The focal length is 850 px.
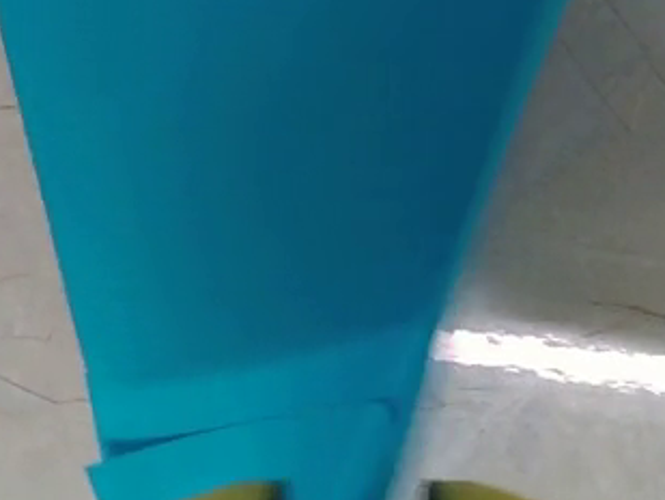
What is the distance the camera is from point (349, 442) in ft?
0.423

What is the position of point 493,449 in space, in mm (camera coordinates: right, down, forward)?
(23, 29, 123)

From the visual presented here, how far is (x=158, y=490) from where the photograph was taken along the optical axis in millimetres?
145

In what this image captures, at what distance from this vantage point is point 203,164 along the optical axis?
0.118 metres

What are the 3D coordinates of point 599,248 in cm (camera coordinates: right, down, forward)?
(3.4, 0.0, 10.7)

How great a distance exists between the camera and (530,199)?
0.351ft

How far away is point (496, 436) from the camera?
0.402ft

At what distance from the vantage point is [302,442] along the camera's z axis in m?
0.132

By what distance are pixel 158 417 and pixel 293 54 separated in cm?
6.4

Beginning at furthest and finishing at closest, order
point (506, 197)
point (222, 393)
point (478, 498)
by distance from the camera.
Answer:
point (222, 393) → point (506, 197) → point (478, 498)

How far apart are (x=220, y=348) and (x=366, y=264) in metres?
0.028

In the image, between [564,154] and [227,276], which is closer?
[564,154]

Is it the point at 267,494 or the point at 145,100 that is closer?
the point at 267,494

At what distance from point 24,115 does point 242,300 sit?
0.138 feet

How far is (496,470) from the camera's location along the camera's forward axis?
0.125 m

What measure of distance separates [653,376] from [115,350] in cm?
8.0

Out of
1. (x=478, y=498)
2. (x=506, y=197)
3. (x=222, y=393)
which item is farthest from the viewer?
(x=222, y=393)

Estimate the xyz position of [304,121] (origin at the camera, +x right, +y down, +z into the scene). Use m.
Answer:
(-0.004, -0.017, 0.111)

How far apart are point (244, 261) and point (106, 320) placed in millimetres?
27

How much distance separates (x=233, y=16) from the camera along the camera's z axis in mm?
108

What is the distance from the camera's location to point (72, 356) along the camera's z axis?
13.9cm

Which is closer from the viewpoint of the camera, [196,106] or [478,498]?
[478,498]

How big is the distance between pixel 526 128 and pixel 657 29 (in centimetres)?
1.9
